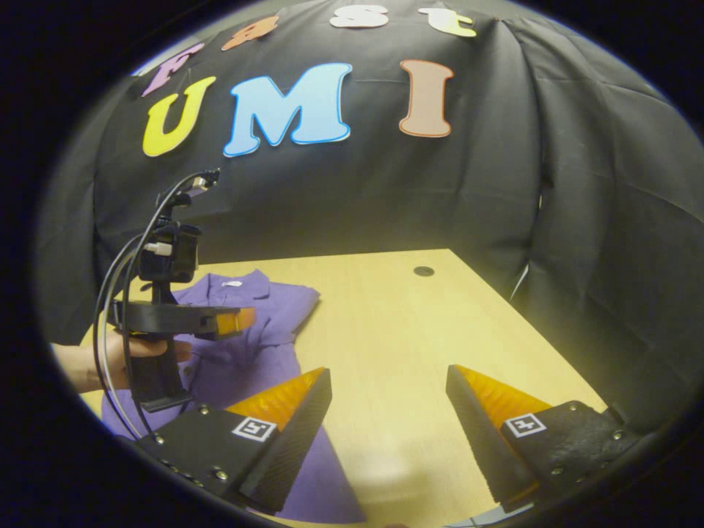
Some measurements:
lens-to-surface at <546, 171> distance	0.442 m
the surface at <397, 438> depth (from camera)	0.191 m
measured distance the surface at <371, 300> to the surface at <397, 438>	0.304 m
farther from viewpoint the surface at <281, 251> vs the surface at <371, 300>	The surface at <281, 251>
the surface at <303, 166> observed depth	0.533 m
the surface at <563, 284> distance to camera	0.450 m
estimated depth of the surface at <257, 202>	0.571 m
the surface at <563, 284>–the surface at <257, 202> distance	0.872 m
